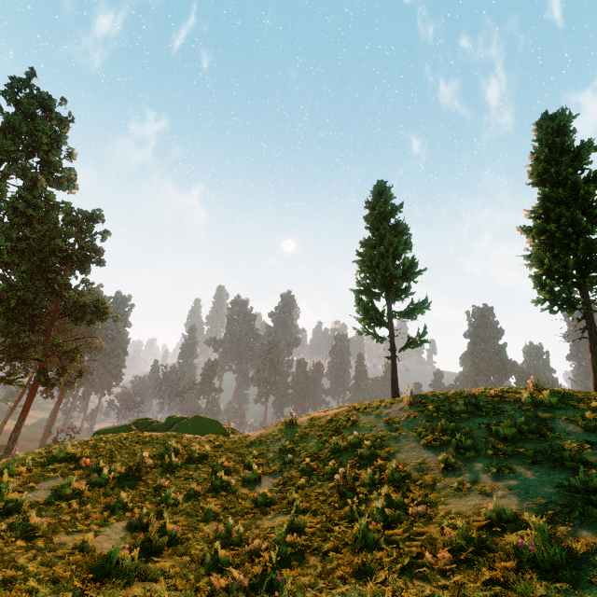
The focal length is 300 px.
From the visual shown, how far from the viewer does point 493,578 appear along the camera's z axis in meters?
3.79

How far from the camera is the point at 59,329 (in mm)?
58562

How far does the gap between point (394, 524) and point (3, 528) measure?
7.14m

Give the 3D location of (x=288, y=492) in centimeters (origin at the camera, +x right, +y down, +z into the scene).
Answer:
(-31, 607, 937)

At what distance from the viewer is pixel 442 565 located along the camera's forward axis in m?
4.27

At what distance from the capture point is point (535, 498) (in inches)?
233

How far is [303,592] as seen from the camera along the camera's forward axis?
407cm

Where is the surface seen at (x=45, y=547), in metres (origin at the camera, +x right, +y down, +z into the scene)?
(-4.08, 4.00, 4.80)

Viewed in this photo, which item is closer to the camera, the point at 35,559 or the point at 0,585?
the point at 0,585

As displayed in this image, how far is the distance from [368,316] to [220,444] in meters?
10.4

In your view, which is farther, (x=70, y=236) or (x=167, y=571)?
(x=70, y=236)

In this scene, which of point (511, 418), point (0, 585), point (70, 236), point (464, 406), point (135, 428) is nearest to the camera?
point (0, 585)

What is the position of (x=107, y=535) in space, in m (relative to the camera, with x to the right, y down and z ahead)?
(-3.71, 4.62, 5.81)

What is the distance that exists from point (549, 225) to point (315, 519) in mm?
16459

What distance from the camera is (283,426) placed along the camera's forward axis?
52.2 ft

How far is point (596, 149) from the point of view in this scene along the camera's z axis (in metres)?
16.3

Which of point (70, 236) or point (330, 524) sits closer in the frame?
point (330, 524)

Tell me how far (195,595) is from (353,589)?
7.10 feet

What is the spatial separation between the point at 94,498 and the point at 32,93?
1880 inches

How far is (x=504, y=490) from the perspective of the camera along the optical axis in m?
6.56

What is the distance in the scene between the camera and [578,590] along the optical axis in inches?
134

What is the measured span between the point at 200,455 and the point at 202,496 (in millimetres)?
3294

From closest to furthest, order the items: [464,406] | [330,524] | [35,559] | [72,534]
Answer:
[35,559]
[72,534]
[330,524]
[464,406]
